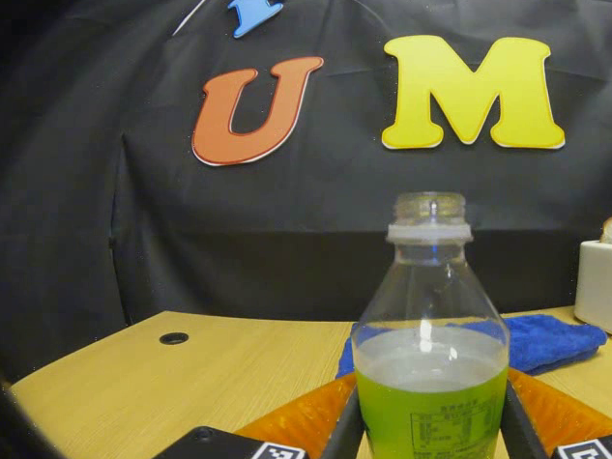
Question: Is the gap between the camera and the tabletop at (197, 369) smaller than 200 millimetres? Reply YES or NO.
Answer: NO

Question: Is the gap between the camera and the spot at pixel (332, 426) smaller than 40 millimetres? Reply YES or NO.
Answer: NO

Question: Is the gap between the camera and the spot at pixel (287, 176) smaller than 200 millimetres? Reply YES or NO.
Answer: NO

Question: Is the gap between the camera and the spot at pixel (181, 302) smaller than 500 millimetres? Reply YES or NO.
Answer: NO

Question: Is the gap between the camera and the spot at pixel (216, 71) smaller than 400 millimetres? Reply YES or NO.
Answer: NO

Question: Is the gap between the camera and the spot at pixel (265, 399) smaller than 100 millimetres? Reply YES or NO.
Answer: NO

